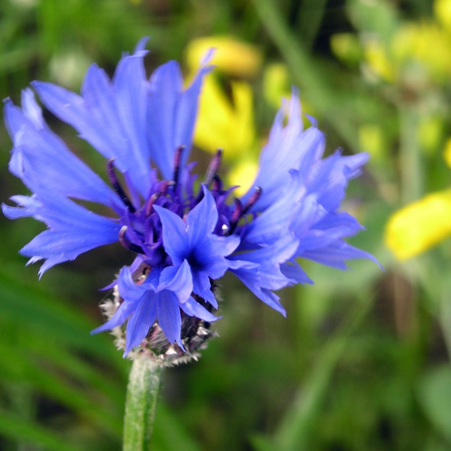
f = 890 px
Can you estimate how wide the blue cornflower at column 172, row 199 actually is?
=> Approx. 3.9 cm.
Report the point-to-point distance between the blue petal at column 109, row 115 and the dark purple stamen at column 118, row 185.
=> Approx. 0.8 cm.
